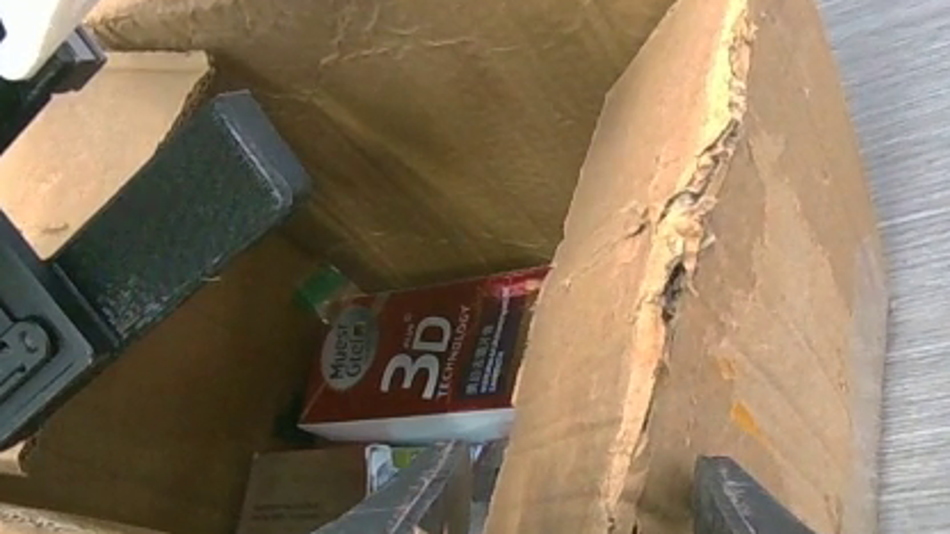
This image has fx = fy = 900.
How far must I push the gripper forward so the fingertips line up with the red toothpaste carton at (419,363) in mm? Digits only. 131
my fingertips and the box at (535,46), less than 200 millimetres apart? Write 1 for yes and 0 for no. 1
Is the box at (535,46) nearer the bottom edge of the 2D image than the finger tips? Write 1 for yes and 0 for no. 0
